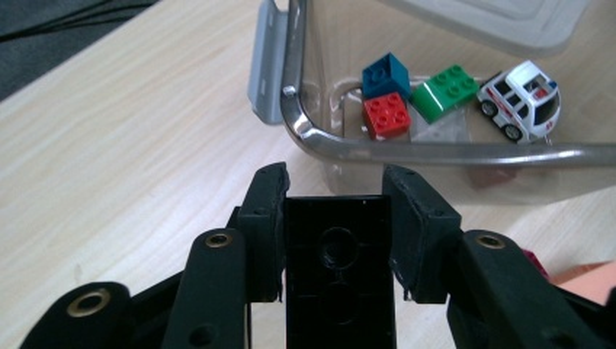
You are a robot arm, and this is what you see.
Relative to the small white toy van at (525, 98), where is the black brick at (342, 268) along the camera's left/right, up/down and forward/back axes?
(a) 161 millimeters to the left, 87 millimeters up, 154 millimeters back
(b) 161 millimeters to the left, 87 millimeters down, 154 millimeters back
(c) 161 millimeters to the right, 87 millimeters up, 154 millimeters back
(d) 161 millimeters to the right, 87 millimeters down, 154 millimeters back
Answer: (b)
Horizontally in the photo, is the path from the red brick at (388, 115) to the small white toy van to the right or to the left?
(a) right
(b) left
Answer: (a)
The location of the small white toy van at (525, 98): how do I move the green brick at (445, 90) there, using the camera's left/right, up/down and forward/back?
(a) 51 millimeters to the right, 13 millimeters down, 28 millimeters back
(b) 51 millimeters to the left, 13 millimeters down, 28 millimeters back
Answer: (a)
